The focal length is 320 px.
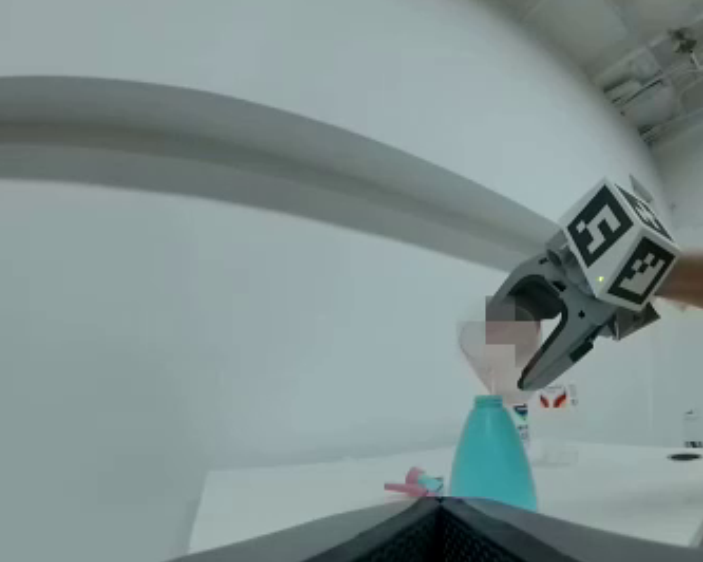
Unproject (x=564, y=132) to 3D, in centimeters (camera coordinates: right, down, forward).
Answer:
(94.3, -75.4, 125.9)

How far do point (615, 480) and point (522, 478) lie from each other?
282mm

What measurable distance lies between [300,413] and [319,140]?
62.3 cm

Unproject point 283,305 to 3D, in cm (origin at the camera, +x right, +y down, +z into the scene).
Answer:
(-15.0, 5.1, 72.7)

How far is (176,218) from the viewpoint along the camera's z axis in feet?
2.328

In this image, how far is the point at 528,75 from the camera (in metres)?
1.286

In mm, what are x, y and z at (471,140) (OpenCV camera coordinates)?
(344, -443, 919)

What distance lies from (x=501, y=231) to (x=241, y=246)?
32.80 inches

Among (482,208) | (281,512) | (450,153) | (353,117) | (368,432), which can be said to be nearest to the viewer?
(281,512)

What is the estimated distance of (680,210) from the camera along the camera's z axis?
1.771m

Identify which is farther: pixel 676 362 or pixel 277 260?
pixel 676 362

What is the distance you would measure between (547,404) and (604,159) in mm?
1675

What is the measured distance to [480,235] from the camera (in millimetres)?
1016

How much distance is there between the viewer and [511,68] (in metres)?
1.222

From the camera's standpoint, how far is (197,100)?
0.669 m

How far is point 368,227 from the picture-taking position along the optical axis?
2.846ft

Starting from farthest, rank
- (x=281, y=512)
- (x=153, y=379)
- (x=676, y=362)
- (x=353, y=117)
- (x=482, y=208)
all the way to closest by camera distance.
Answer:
1. (x=676, y=362)
2. (x=482, y=208)
3. (x=353, y=117)
4. (x=153, y=379)
5. (x=281, y=512)

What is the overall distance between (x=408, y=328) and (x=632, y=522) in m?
0.660

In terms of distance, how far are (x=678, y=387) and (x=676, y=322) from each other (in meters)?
0.493

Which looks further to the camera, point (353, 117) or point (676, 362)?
point (676, 362)

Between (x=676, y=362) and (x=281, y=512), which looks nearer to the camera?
(x=281, y=512)

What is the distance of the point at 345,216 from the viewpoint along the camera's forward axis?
2.798 ft

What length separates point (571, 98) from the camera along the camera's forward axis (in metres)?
1.449
